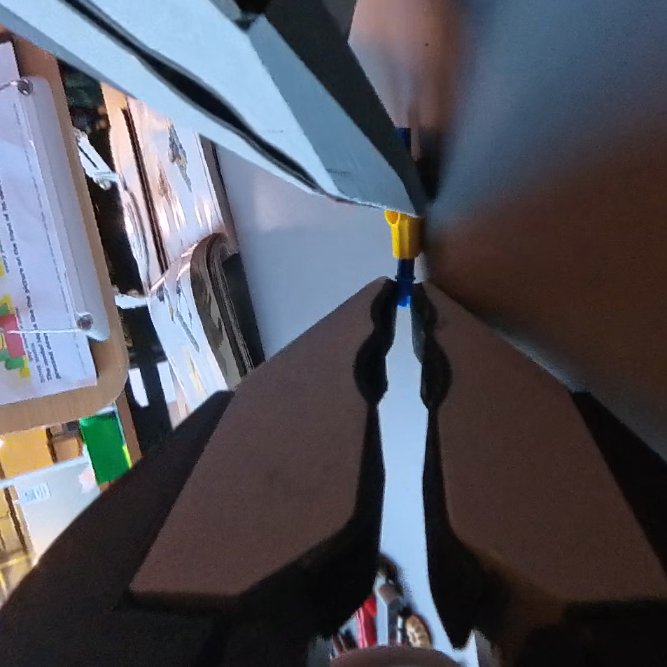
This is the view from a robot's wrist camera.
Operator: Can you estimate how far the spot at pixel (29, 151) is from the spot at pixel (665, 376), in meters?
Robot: 0.528 m
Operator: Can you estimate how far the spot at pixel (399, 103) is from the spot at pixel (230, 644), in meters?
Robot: 0.126 m
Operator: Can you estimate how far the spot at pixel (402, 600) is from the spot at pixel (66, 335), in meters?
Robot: 0.397 m
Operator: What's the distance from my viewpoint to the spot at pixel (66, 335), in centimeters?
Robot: 50.7 cm
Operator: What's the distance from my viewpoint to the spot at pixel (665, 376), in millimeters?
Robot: 88 mm
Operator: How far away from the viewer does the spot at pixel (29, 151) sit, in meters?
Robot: 0.497 m
